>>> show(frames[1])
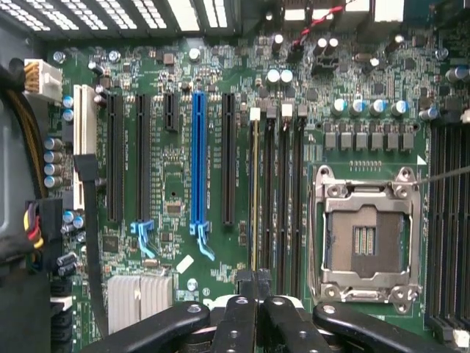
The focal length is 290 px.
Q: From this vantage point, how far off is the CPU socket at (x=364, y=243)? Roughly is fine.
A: around 0.20 m
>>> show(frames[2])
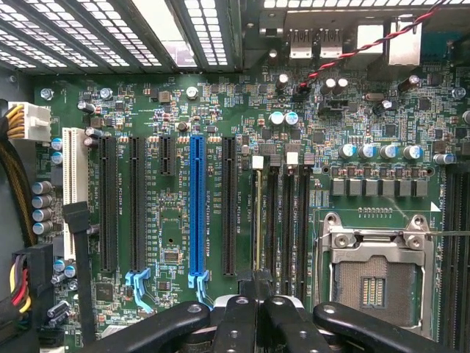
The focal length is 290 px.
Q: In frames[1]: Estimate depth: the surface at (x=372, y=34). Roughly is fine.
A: around 0.19 m
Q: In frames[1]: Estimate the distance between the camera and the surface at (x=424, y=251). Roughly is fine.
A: around 0.20 m
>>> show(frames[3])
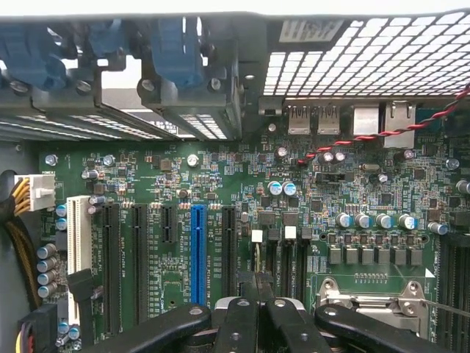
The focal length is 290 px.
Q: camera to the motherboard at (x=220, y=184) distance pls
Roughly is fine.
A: around 0.20 m
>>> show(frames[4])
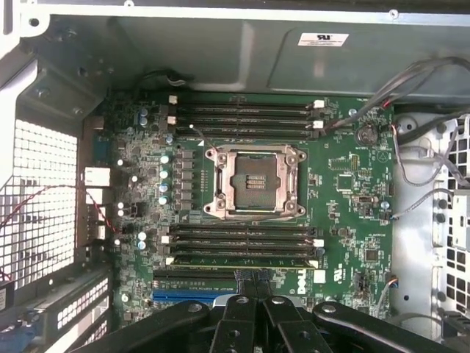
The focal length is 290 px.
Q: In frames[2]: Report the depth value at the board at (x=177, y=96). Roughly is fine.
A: around 0.19 m
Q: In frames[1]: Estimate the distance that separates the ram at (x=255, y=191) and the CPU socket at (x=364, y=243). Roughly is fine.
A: around 0.09 m
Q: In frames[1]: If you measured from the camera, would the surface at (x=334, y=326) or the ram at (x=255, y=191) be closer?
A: the surface at (x=334, y=326)
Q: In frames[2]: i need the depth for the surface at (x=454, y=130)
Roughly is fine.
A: around 0.18 m
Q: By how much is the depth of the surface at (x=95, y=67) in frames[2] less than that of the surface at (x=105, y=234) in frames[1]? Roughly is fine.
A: 0.03 m
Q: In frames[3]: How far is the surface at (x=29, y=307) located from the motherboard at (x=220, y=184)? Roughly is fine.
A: around 0.16 m
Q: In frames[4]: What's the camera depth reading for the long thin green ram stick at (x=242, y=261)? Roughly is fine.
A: around 0.29 m
